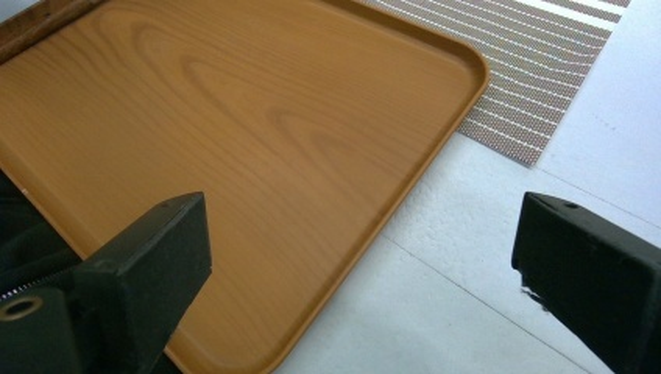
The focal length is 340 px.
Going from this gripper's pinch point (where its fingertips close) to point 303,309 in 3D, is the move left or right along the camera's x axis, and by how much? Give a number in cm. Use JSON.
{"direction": "left", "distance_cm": 2.2}

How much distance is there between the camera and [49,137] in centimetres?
24.3

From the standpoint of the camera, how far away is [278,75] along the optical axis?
254mm

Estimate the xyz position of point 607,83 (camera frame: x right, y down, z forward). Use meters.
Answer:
(0.192, -0.071, 0.233)

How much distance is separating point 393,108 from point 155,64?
0.195 meters

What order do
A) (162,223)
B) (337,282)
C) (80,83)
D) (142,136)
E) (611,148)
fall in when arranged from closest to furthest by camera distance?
(162,223), (337,282), (611,148), (142,136), (80,83)

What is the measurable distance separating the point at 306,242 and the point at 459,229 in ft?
0.281

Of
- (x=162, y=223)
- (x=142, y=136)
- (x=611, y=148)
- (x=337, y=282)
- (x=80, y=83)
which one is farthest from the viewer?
(x=80, y=83)

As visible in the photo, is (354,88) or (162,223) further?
(354,88)

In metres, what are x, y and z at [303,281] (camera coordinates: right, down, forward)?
(-0.014, 0.050, 0.179)

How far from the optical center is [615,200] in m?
0.192

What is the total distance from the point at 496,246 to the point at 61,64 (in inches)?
14.01

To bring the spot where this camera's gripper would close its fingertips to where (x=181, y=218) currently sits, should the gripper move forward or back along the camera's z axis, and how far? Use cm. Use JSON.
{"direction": "back", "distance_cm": 3.6}

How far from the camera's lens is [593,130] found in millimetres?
216

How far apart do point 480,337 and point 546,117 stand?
0.492 feet

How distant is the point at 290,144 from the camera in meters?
0.223

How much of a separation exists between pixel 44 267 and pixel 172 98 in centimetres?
13.5

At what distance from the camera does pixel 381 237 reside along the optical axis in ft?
0.625

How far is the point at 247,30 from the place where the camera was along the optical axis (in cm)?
28.4

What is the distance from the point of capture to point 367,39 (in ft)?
0.871

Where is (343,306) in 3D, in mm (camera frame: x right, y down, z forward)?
(7, 62, 174)

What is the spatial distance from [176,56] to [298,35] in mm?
101

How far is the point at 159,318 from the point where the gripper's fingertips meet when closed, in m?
0.065

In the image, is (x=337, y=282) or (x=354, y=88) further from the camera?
(x=354, y=88)

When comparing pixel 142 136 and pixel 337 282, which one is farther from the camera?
pixel 142 136

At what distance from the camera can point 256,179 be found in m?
0.212

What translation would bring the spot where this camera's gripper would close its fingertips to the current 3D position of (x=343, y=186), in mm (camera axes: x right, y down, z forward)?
(-1, -7, 92)
